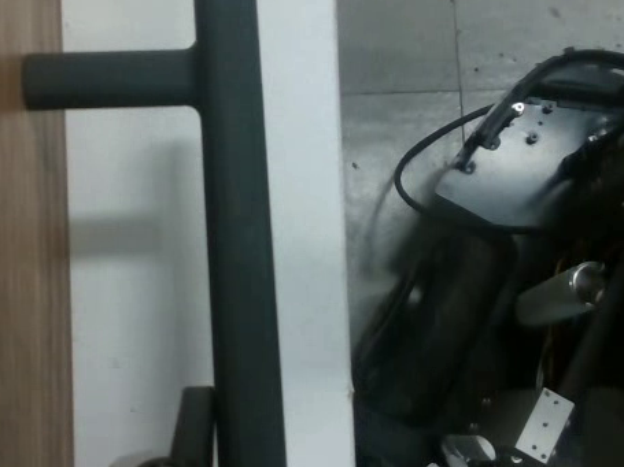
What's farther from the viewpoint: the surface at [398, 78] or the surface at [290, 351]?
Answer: the surface at [398, 78]
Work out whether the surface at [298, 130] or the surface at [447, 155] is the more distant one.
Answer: the surface at [447, 155]
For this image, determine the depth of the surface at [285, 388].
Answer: about 25.8 cm
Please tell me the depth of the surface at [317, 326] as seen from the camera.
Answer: about 26.3 cm
